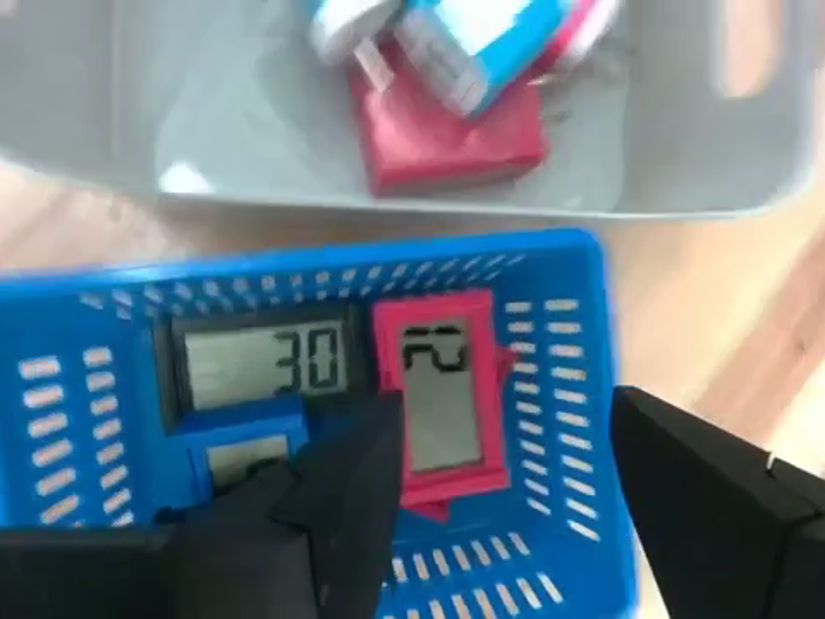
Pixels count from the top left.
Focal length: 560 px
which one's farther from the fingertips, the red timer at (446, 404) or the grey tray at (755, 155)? grey tray
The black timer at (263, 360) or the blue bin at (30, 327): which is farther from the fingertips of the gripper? blue bin
